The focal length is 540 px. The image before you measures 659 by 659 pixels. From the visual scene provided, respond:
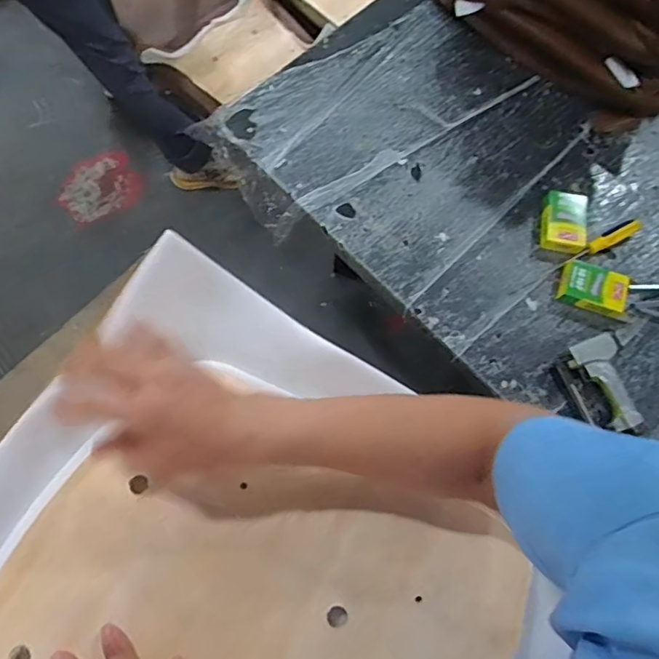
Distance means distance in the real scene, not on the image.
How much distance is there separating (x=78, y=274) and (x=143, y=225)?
270 millimetres

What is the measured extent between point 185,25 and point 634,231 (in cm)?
159.5

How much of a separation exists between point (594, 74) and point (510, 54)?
0.18m

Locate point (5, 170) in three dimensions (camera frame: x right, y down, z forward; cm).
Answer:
(-112.9, -55.4, 189.3)

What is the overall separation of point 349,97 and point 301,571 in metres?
0.94

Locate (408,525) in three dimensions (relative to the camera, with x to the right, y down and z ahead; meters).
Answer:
(0.074, 0.184, 0.511)

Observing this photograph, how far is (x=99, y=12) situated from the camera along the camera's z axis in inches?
55.06

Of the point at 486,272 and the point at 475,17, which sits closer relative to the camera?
the point at 486,272

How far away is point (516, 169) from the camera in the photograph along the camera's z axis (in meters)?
1.09

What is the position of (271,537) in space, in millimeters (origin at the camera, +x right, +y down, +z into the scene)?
(-53, 192, 502)

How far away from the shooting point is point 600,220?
1063 millimetres

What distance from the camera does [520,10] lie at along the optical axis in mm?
1085

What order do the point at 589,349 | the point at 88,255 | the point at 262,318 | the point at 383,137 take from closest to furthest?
the point at 262,318, the point at 589,349, the point at 383,137, the point at 88,255

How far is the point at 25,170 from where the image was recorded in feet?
6.22

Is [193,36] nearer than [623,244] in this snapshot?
No

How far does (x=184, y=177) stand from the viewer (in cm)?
183.5

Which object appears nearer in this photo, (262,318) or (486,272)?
(262,318)

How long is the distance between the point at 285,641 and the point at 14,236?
70.55 inches

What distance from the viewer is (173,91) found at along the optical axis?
1.83 m

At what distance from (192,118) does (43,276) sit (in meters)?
0.72

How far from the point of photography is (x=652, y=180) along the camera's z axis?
3.550 ft

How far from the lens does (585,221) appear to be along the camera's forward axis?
3.467ft

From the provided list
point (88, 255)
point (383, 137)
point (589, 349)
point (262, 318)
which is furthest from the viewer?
point (88, 255)
